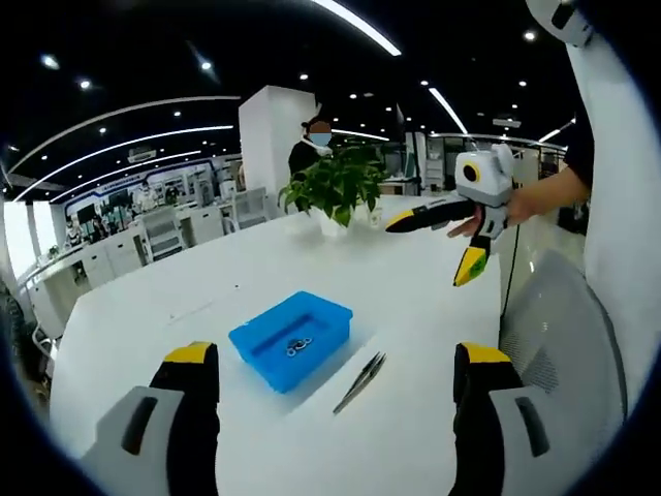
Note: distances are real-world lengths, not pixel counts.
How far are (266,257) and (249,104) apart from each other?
3.694 meters

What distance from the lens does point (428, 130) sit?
4636 millimetres

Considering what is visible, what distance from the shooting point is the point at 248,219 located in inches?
102.81

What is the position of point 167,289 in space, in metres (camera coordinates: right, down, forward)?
(-0.518, 0.128, 0.521)

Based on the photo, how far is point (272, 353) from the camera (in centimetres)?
31.2

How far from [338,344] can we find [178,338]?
1.068 feet

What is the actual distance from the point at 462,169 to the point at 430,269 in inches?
13.83

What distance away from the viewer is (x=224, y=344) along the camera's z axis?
12.97 inches

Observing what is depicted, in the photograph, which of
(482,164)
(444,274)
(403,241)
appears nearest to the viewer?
(482,164)

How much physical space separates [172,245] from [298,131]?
2.622m

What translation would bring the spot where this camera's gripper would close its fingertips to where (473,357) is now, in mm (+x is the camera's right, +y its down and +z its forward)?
(62, -7, -37)

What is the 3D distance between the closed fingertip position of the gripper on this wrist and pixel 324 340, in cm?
18.9

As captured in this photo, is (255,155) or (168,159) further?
(168,159)

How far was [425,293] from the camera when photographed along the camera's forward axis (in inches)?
17.28

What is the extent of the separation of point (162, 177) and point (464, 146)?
7.874 metres

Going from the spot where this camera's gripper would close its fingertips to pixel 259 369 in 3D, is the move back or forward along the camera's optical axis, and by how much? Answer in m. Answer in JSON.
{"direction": "forward", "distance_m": 0.113}

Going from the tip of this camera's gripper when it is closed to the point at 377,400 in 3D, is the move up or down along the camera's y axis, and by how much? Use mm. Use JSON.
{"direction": "down", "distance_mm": 133}

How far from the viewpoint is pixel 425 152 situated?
4.862 meters

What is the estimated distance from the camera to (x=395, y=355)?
11.52 inches

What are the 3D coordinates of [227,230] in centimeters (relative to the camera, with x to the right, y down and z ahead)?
(-140.4, -22.9, 260.8)

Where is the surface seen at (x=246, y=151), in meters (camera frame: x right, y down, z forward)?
(-1.572, -1.720, 3.369)

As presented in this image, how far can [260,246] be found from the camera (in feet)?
2.744

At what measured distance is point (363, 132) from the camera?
5.169m

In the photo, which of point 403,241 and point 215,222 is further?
point 215,222

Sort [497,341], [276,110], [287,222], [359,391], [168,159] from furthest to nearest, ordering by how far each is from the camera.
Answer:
[168,159]
[276,110]
[287,222]
[497,341]
[359,391]

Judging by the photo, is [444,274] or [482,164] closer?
[482,164]

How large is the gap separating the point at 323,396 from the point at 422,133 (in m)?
5.929
